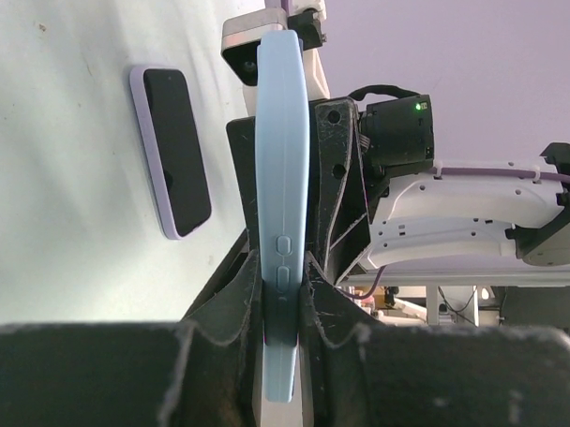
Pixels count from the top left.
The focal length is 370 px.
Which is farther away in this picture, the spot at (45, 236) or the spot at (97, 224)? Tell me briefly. the spot at (97, 224)
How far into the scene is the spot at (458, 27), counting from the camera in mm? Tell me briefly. 661 mm from the camera.
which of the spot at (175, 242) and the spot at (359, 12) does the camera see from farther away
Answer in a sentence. The spot at (359, 12), it's more distant.
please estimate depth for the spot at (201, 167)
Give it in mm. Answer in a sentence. The camera is 365 mm from the spot at (201, 167).
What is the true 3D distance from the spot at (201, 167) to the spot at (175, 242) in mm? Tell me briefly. Looks like 80 mm.
